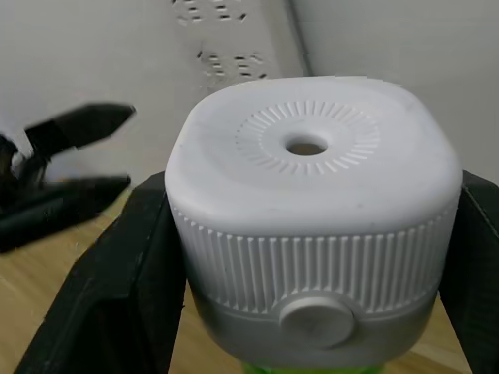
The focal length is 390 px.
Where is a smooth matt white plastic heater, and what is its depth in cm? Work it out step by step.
Position in the image: (314, 186)
Opposite edges: (176, 222), (452, 222)
Size in pixels = 452 - 176 = 276 px
Real size ≈ 4.8 cm
Depth = focal length · real size / size in pixels = 390 · 4.8 / 276 = 6.8 cm
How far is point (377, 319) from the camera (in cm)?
6.9
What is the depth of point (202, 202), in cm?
6.4
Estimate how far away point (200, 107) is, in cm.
9.6
